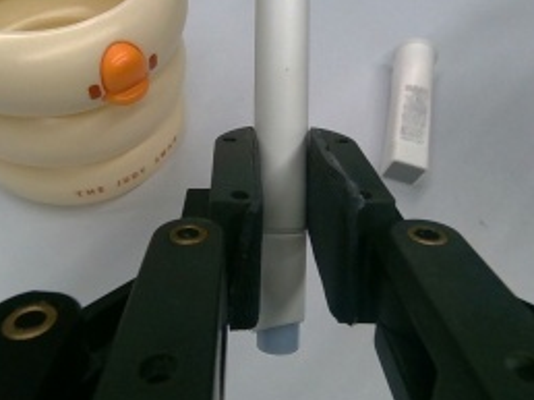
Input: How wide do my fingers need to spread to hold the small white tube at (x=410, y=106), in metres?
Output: It measures about 0.022 metres.
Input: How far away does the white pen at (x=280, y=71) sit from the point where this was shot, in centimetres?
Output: 9.0 centimetres, roughly.
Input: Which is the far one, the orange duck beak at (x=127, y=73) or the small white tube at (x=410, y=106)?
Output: The small white tube, I'd say.
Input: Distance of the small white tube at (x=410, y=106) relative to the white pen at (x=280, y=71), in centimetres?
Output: It's about 17.3 centimetres.
